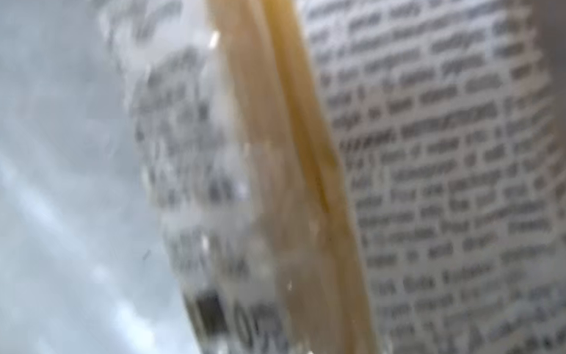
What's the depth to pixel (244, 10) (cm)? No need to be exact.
The depth is 7 cm.
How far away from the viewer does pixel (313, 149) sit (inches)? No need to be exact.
The camera is 3 in from pixel (313, 149).
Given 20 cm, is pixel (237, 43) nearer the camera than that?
Yes.
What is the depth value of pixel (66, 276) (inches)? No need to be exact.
It's roughly 6 in from the lens.
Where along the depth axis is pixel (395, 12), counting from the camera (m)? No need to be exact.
Estimated at 0.06 m.
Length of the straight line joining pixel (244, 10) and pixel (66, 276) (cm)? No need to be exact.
Close to 10 cm.
